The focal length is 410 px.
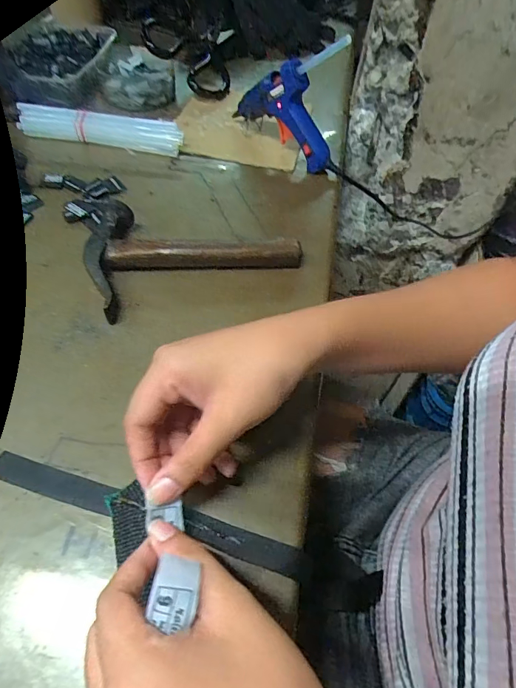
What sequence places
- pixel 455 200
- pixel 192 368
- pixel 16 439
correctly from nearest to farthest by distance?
pixel 192 368 → pixel 16 439 → pixel 455 200

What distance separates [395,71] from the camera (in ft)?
1.450

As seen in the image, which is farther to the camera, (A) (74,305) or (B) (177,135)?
(B) (177,135)

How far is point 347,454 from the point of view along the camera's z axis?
445 mm

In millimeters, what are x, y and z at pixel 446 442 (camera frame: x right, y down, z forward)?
(195, 102, 428)

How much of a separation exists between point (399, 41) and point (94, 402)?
0.451 meters

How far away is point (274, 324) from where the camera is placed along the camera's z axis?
0.761 feet

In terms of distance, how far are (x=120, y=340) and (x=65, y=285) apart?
0.080 m

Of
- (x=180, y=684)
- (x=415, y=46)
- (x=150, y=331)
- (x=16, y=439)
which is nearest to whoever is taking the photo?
(x=180, y=684)

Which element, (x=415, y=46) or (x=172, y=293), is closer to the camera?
(x=172, y=293)

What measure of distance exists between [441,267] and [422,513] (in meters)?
0.454

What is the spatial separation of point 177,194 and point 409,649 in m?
0.424

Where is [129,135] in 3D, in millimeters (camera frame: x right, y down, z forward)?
(-149, -241, 476)

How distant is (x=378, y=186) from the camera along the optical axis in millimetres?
540

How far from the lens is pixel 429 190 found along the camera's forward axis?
519 millimetres

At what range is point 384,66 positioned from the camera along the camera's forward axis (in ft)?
1.504

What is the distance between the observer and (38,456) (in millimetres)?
269

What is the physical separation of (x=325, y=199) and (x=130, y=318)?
0.244 meters

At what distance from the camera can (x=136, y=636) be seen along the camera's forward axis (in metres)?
0.156

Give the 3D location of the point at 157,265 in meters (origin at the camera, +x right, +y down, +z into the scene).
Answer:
(-0.089, -0.070, 0.366)

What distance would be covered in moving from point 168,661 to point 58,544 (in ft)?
0.408

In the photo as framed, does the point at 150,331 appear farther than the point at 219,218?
No

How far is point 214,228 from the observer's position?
40.9cm
